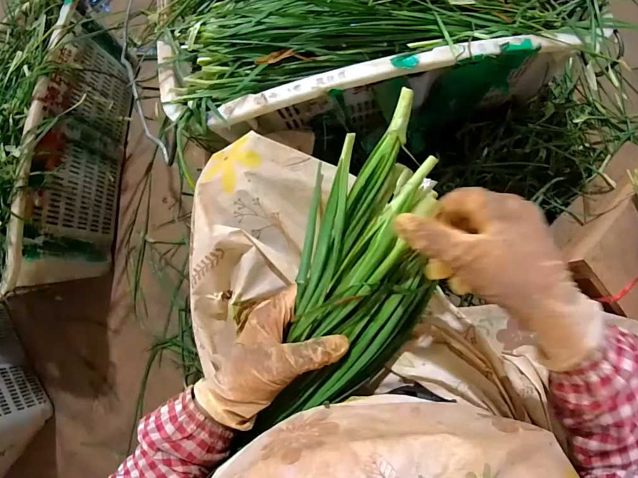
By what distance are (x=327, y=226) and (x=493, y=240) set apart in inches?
4.90

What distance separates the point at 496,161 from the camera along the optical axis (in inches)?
26.63

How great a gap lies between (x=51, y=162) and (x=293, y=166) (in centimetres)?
54.6

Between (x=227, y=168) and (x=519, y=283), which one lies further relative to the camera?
(x=227, y=168)

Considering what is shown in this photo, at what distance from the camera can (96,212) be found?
0.793m

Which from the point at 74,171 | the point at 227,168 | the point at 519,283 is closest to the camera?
the point at 519,283

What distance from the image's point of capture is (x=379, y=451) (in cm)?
19.7

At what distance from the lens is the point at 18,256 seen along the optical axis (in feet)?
1.726

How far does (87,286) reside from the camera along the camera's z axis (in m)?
0.847

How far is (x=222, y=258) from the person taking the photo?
366mm

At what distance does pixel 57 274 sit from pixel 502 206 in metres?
0.799

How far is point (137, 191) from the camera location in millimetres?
875

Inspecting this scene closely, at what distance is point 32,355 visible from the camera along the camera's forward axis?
0.877m

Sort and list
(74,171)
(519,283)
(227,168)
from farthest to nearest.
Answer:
(74,171) → (227,168) → (519,283)

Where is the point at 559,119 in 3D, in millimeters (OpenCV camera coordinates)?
(509, -275, 705)

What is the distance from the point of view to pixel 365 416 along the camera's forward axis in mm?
249

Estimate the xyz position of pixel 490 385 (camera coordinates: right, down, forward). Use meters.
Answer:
(0.163, 0.139, 0.328)

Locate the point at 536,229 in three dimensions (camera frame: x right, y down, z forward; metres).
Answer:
(0.137, -0.008, 0.219)

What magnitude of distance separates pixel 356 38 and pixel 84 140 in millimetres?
621

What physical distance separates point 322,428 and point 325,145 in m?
0.443

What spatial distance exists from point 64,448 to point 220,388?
105.0 cm

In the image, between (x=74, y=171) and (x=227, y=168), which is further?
(x=74, y=171)
